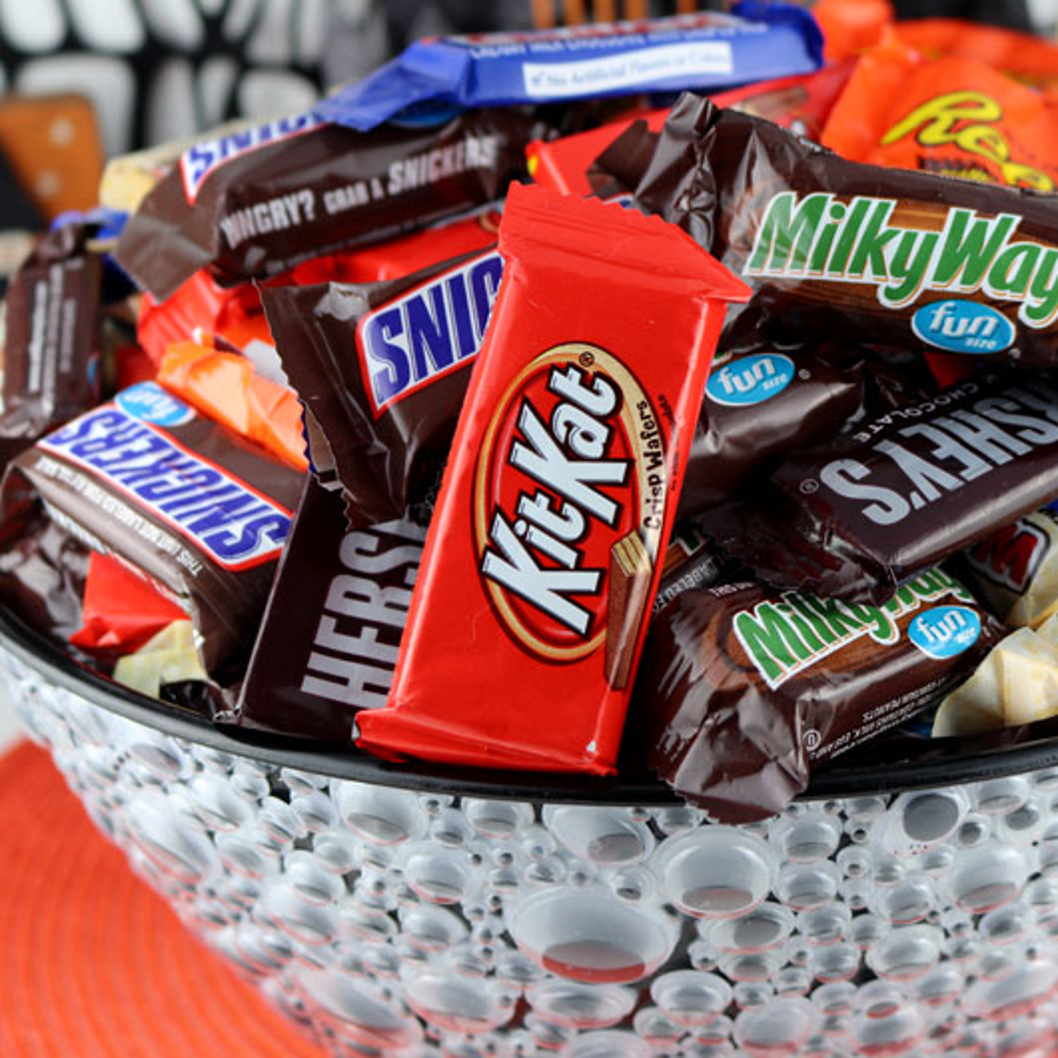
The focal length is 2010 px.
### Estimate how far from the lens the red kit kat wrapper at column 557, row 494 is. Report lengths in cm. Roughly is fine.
29 cm

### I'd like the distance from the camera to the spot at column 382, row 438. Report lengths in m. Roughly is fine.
0.31 m

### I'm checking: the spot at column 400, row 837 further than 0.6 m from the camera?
nope

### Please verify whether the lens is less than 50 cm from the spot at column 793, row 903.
yep

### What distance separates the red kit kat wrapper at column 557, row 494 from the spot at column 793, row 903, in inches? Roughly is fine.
3 in

